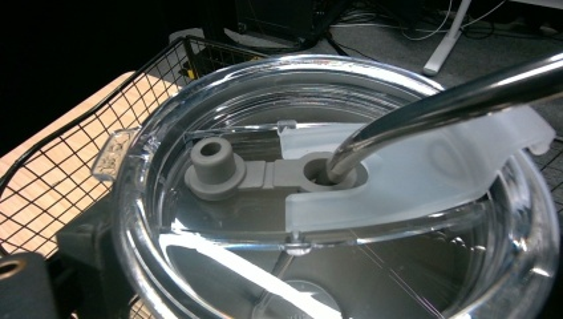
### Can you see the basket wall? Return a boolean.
true

